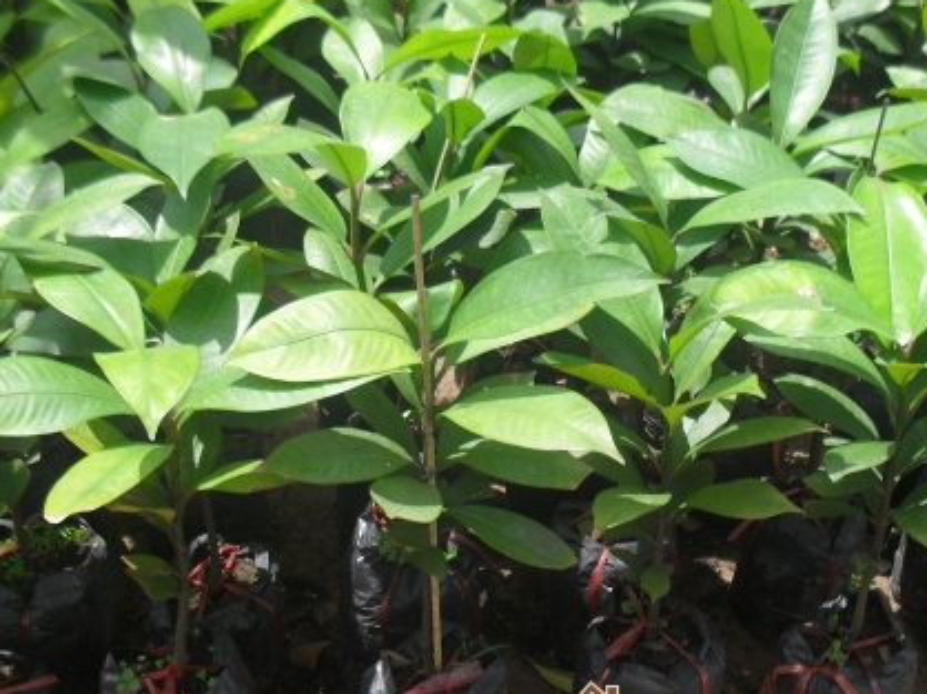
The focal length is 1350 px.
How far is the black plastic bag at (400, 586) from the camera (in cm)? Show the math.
Opposite edges: (368, 504), (368, 664)
True size ≈ 16.8 cm
Size in pixels = 664 - 504 = 160 px
Distance = focal length × true size / size in pixels = 1350 × 16.8 / 160 = 141.8 cm
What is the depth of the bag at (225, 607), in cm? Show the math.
Opposite edges: (153, 604), (275, 676)
True size ≈ 14.6 cm
Size in pixels = √((275 - 153)² + (676 - 604)²) = 142 px
Distance = focal length × true size / size in pixels = 1350 × 14.6 / 142 = 138.8 cm
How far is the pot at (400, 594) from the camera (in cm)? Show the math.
Opposite edges: (371, 503), (371, 662)
True size ≈ 16.8 cm
Size in pixels = 662 - 503 = 159 px
Distance = focal length × true size / size in pixels = 1350 × 16.8 / 159 = 142.6 cm
